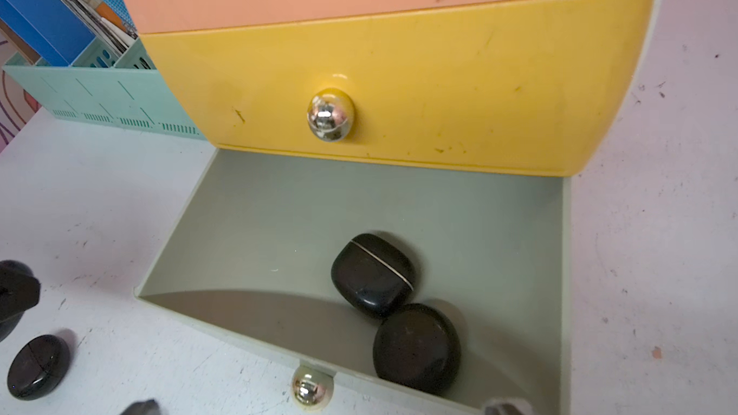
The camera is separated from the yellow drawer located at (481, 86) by 15 cm.
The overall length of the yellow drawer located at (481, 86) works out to 22 cm.
